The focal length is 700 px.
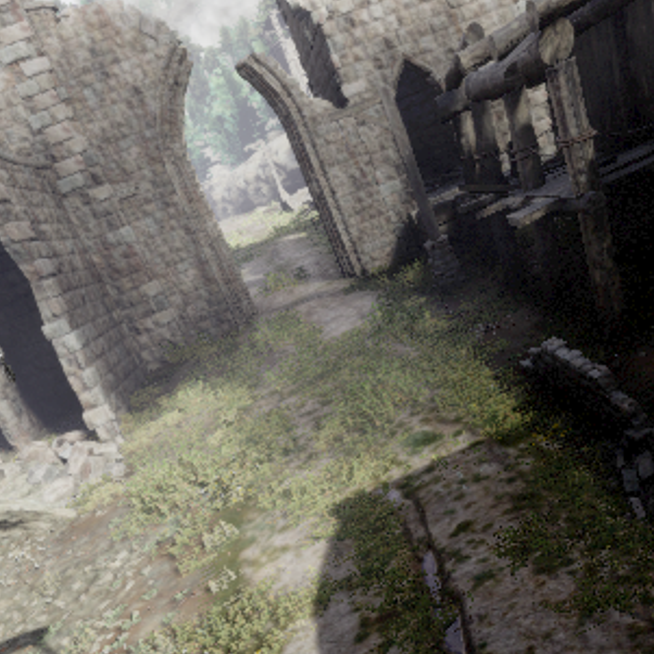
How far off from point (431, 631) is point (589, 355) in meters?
6.01

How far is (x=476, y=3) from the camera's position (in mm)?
20934

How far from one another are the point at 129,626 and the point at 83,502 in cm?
518

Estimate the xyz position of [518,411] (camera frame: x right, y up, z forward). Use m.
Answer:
(2.80, -1.25, 9.79)

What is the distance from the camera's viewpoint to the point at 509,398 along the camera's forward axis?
1019cm

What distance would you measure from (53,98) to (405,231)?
10132 millimetres

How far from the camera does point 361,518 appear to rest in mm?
8535

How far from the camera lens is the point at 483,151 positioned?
47.4 feet

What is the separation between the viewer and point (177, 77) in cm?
2045

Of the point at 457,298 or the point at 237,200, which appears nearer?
the point at 457,298

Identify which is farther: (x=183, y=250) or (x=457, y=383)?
(x=183, y=250)

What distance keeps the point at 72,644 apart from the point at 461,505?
515 centimetres

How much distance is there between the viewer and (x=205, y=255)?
20.9 meters

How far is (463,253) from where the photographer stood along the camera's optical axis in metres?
19.4

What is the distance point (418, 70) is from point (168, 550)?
53.4ft

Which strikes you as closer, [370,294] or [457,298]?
[457,298]

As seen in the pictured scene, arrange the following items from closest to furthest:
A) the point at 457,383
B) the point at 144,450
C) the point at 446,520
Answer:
the point at 446,520, the point at 457,383, the point at 144,450

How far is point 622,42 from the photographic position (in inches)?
470

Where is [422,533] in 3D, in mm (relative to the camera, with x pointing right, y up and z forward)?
(1116, -2389, 7710)

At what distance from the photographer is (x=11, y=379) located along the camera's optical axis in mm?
4113

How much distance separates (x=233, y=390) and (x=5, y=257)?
28.2 feet

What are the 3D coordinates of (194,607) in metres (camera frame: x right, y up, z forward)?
(-1.59, -3.44, 8.36)

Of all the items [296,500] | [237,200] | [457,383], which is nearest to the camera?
[296,500]
